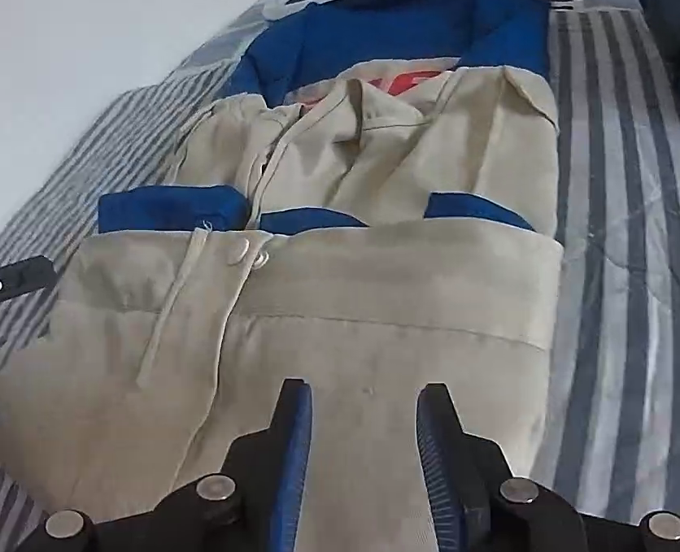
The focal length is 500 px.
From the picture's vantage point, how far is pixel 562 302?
223 mm

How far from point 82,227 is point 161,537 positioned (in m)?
0.451

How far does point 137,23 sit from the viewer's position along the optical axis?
710 mm

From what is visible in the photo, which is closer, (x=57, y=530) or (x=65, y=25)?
(x=57, y=530)

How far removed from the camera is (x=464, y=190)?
0.275 m

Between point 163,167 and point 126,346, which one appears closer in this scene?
point 126,346

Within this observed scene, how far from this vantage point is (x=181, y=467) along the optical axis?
0.613ft

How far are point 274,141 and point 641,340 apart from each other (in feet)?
0.836

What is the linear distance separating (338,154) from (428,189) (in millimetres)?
80

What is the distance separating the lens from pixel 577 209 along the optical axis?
257 millimetres

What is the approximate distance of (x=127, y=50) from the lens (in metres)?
0.703

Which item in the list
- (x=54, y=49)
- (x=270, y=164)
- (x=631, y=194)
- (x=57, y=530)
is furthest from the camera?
(x=54, y=49)

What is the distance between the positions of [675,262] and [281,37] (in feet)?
1.455

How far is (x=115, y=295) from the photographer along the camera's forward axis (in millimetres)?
259

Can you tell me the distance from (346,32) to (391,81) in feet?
0.375

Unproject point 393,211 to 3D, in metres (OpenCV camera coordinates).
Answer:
(0.030, -0.036, 0.282)

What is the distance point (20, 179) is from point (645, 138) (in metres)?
0.702

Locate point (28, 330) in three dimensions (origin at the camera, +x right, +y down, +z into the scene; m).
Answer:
(-0.262, 0.047, 0.366)

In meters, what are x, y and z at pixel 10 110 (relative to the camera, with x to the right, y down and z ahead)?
(-0.445, -0.219, 0.548)

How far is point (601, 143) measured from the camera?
0.286m

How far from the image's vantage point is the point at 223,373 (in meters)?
0.210

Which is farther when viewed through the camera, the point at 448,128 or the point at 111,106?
the point at 111,106

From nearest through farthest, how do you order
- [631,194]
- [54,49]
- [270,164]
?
[631,194] → [270,164] → [54,49]
